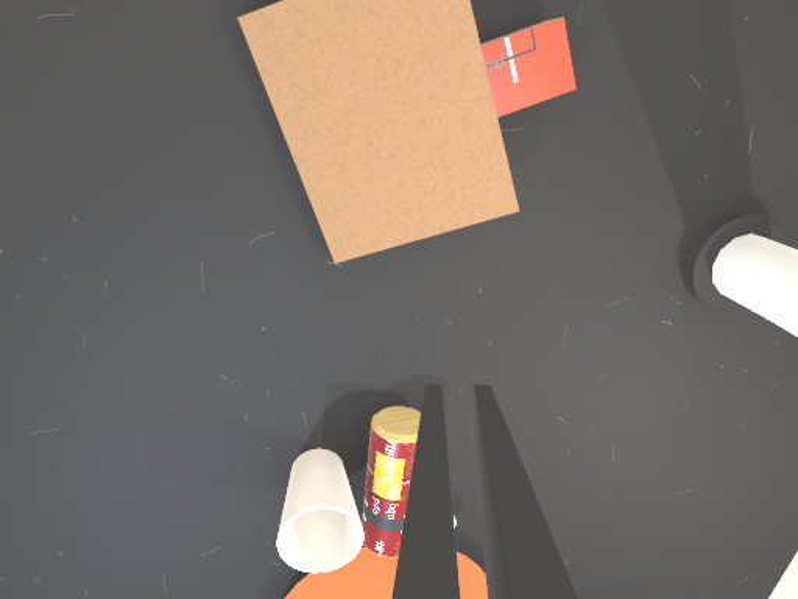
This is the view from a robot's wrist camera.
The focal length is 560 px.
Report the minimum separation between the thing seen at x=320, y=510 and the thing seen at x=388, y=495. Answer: 1.5 cm
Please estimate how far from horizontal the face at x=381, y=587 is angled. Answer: 0 degrees
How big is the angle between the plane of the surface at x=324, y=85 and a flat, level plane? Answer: 13 degrees
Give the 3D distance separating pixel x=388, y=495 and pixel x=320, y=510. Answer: 7.1 cm
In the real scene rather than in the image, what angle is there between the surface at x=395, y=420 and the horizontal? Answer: 90 degrees
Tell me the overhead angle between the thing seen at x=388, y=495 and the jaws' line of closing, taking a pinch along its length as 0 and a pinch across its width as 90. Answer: 84 degrees
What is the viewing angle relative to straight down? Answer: 24 degrees
